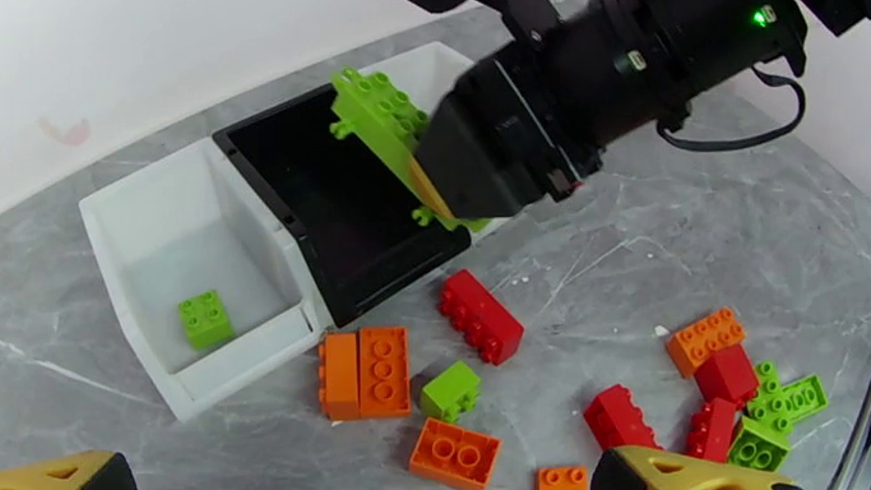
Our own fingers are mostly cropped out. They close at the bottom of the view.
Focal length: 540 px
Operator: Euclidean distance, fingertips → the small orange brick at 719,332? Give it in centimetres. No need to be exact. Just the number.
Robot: 36
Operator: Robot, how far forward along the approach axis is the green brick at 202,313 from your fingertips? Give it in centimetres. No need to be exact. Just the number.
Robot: 24
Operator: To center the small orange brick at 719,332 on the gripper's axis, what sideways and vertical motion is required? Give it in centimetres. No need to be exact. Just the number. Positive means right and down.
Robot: 27, 14
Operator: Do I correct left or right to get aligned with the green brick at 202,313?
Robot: left
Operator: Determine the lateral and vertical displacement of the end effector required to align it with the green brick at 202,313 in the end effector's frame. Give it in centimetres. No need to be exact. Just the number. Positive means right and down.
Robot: -12, 14
